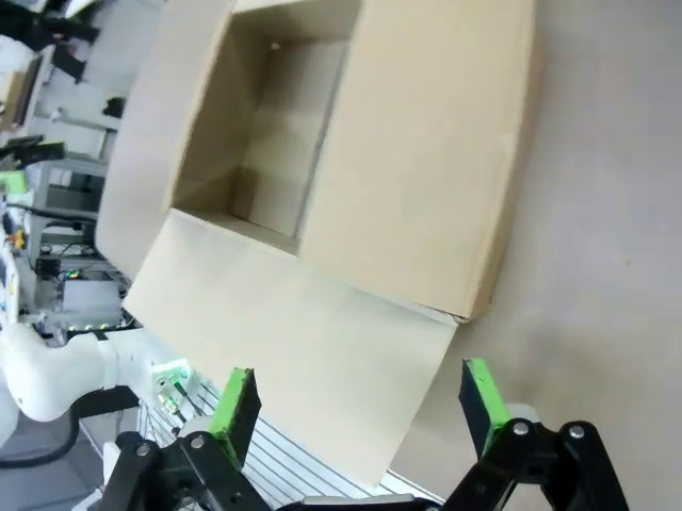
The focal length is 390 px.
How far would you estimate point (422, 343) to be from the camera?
0.26m

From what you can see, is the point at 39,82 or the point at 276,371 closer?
the point at 276,371

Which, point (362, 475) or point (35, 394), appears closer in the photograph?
point (362, 475)

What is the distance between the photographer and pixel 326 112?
1.389 feet

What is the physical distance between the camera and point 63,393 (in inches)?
19.41

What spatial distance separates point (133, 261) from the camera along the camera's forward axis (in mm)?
641

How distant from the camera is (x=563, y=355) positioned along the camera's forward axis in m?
0.30

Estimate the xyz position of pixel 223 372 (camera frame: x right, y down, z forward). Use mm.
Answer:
(-104, 96, 319)

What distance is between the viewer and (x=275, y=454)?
2.098 ft

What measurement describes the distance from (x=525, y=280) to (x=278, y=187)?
0.30m

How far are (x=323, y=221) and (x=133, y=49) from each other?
326.8cm

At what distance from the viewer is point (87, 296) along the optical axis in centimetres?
194.8

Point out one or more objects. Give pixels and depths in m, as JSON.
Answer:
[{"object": "box", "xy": [405, 181], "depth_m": 0.247}]

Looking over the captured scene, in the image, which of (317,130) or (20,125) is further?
(20,125)

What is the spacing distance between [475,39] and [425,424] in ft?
1.14

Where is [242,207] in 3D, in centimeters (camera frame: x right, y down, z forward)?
(-13.0, -7.4, 49.0)

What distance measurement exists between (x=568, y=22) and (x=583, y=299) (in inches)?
10.82

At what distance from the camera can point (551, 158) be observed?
0.31 meters
